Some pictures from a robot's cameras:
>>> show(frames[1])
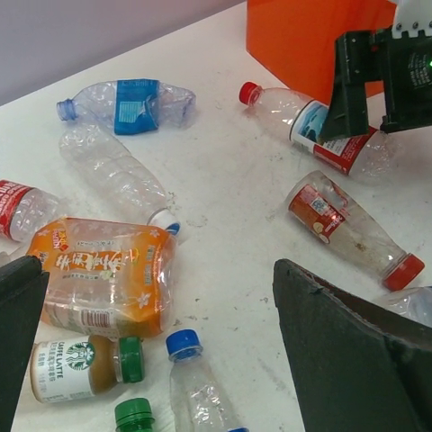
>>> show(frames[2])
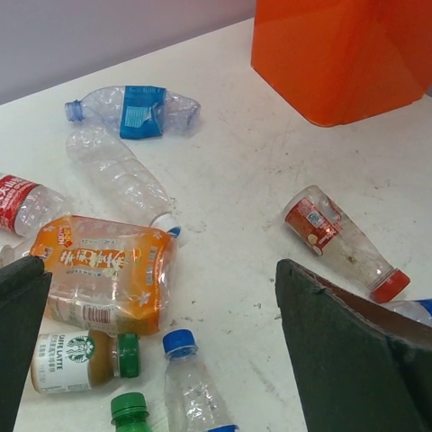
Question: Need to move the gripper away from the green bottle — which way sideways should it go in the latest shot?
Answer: right

